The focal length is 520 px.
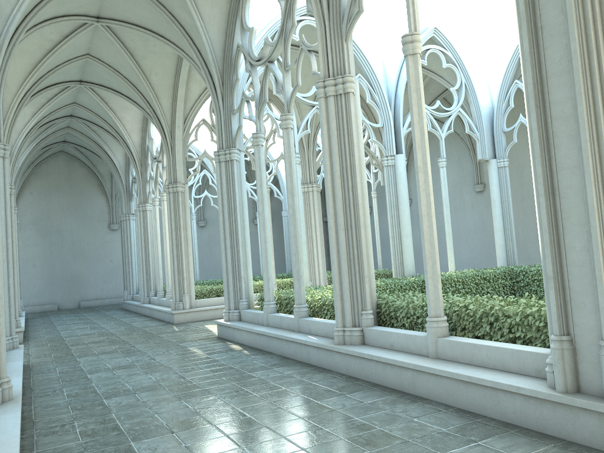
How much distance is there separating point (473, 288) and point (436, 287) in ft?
26.0

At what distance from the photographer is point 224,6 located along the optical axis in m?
10.8

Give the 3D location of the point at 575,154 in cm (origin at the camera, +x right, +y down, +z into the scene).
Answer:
(213, -56, 407)

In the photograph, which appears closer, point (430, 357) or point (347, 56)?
point (430, 357)

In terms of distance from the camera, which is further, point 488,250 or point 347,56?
point 488,250

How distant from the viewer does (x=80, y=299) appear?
84.6 feet

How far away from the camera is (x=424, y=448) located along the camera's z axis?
414cm

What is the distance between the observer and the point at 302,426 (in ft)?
16.2

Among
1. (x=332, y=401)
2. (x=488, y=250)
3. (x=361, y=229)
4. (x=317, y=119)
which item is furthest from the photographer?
(x=488, y=250)

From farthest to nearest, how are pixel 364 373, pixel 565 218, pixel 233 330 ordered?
pixel 233 330 > pixel 364 373 > pixel 565 218

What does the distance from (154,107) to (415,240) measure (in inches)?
575

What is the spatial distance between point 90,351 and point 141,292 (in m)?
8.75

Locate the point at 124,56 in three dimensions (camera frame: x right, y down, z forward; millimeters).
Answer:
(-4787, -4596, 14128)

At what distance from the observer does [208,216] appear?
95.8 feet

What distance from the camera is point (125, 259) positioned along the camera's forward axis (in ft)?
73.8

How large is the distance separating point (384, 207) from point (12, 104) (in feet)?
60.2

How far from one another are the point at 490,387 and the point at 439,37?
12295 mm

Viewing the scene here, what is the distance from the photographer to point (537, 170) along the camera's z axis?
4.29 metres

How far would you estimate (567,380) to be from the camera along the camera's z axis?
4122 millimetres

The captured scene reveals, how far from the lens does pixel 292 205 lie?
8.89 m

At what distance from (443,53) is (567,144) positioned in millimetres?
11741

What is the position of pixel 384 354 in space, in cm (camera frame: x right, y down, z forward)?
(99, 153, 627)

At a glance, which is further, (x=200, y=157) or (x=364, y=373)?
(x=200, y=157)
